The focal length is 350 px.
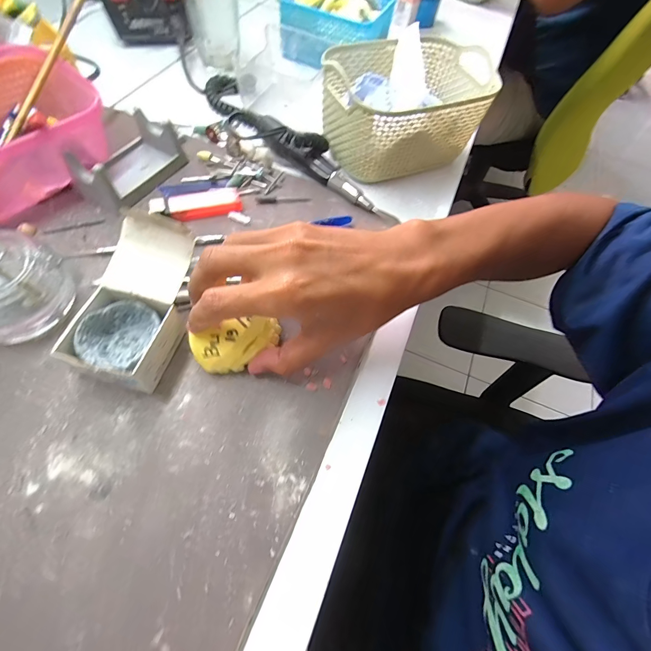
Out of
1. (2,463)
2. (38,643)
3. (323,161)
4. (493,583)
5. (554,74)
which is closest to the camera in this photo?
(38,643)

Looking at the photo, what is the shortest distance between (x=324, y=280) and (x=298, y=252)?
2.1cm

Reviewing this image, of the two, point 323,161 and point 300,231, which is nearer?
point 300,231

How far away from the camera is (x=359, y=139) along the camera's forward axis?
1.085 feet

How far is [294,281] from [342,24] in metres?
0.42

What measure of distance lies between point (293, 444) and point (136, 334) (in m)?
0.14

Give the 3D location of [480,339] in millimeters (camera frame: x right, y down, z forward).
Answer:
(226, 20, 507)

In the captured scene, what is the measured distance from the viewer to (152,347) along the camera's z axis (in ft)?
0.74

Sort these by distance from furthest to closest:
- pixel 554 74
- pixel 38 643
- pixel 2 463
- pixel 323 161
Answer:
1. pixel 554 74
2. pixel 323 161
3. pixel 2 463
4. pixel 38 643

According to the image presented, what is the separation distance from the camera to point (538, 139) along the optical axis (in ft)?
3.44

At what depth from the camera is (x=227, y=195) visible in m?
0.33

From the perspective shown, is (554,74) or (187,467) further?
(554,74)

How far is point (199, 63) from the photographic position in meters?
0.46

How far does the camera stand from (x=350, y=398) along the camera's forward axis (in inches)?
10.06

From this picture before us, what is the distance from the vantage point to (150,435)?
228mm

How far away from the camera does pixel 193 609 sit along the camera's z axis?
18.7 cm

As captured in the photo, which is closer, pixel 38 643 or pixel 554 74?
pixel 38 643

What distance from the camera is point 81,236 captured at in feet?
0.99

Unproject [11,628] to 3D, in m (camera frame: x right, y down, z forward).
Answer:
(-0.158, 0.153, 0.176)

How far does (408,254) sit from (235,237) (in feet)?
0.37

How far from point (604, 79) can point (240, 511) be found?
3.957ft

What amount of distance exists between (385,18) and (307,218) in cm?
36.4

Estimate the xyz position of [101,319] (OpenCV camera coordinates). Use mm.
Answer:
(-155, -4, 242)
